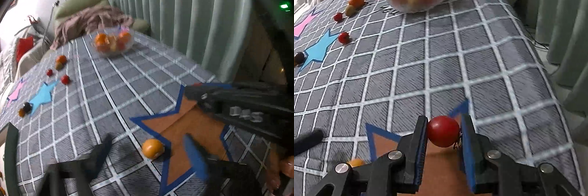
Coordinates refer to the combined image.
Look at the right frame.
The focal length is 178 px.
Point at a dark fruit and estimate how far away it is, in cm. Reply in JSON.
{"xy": [299, 57], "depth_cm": 28.7}
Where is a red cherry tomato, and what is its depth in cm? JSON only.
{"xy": [443, 131], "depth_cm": 11.8}
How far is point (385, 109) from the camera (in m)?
0.17
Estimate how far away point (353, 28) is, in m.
0.30
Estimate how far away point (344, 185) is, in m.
0.06
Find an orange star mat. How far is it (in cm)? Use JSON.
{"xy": [445, 191], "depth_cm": 11.4}
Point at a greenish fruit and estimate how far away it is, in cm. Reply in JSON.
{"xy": [350, 10], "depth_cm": 34.3}
